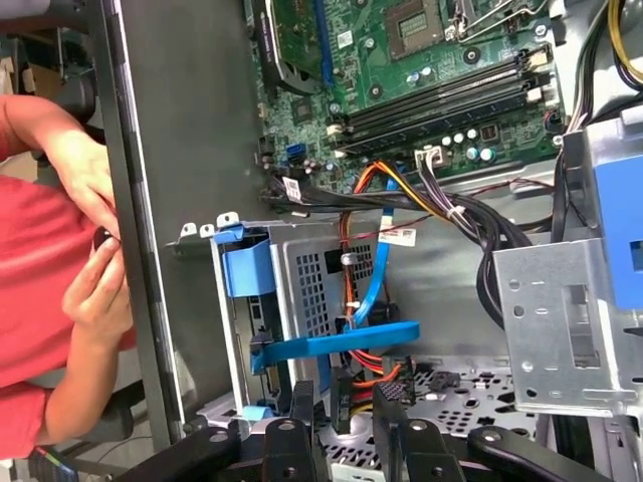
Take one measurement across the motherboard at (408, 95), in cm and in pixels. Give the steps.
True span ≈ 25.3 cm
Edge pixels: (257, 95), (558, 95)
Span in pixels = 558 − 257 = 301 px
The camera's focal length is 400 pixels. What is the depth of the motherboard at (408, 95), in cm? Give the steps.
Depth = focal length × true span ÷ span in pixels = 400 × 25.3 ÷ 301 = 33.6 cm
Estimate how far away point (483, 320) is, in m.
0.308
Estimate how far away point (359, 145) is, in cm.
30.7
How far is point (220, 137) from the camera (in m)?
0.330
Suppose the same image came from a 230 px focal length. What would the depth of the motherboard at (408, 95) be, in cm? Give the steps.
Depth = focal length × true span ÷ span in pixels = 230 × 25.3 ÷ 301 = 19.3 cm
